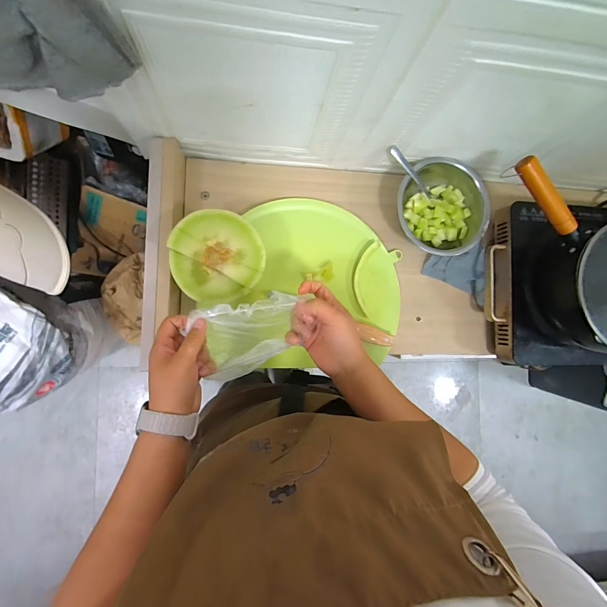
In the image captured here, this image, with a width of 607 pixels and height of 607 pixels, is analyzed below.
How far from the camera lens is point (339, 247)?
1.837 ft

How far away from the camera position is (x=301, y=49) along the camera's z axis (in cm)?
32.5

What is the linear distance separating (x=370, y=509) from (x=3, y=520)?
1.734 metres

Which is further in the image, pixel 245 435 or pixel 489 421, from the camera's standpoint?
pixel 489 421

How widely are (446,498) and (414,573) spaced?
0.065 m

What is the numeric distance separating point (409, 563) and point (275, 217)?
48.2cm

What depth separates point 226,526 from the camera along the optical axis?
21.6cm

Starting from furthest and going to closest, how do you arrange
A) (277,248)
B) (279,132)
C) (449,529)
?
(277,248), (279,132), (449,529)

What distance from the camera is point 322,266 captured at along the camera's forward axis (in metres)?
0.554

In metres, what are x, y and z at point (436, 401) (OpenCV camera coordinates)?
(0.608, 0.450, 1.454)

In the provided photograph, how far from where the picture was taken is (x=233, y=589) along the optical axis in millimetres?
175

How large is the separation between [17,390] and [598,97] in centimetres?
126.0

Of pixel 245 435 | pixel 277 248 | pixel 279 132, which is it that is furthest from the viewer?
pixel 277 248

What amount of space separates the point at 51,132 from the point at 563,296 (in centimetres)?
110.1

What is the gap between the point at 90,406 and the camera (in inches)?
49.76

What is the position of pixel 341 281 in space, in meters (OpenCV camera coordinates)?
(0.067, -0.038, 0.558)

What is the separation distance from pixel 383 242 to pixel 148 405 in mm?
450

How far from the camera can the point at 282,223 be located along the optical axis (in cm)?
54.8

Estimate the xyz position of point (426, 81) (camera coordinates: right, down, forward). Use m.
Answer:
(0.142, -0.256, 0.367)

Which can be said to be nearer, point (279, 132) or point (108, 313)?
point (279, 132)

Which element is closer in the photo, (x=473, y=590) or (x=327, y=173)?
(x=473, y=590)

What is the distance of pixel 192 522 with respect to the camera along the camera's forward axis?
0.741 ft

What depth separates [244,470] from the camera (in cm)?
28.4
